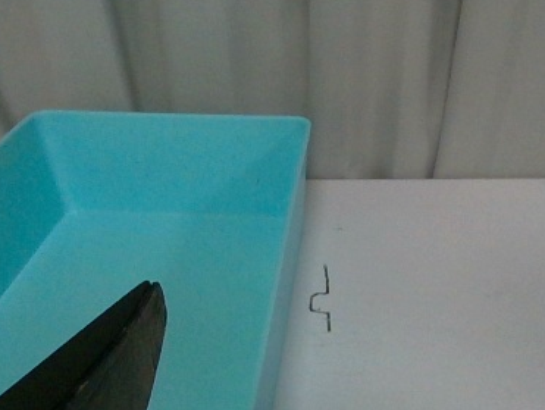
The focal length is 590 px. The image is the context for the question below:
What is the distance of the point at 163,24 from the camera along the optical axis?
507 mm

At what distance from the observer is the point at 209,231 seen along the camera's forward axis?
533mm

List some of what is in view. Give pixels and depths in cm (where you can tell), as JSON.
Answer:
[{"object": "turquoise open bin", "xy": [3, 288], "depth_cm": 49.0}, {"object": "small bent wire", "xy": [326, 281]}]

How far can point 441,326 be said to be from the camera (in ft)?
1.42

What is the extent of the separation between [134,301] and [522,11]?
463 mm

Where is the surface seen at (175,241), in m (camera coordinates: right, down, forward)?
(-0.083, 0.031, 0.526)

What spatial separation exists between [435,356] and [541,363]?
0.243 ft

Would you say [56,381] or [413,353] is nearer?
[56,381]

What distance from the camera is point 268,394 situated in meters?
0.35

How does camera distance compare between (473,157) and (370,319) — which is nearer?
(370,319)

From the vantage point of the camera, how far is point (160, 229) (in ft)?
1.77

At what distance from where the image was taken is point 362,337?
0.43 m

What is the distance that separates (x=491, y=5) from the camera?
0.46m

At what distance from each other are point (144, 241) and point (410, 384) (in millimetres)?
259

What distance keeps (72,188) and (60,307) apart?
0.13 m

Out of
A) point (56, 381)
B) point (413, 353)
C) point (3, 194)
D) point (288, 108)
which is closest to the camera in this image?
point (56, 381)

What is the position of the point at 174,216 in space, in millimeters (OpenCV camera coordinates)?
(-89, 10, 554)

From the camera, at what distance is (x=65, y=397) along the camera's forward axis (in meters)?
0.08
